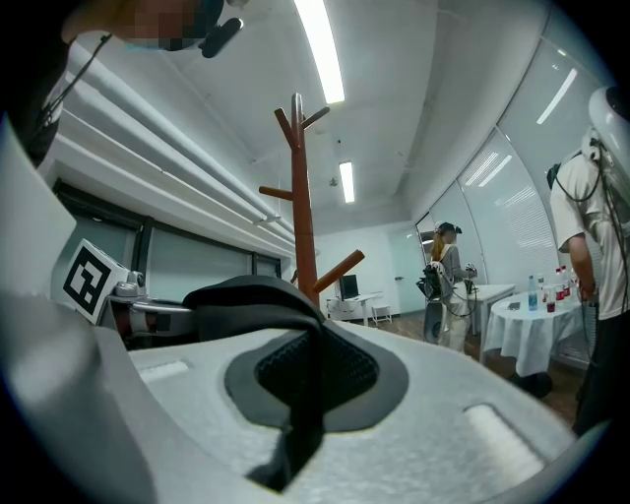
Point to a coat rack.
(x=303, y=198)
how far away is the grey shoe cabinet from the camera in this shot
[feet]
not in the image
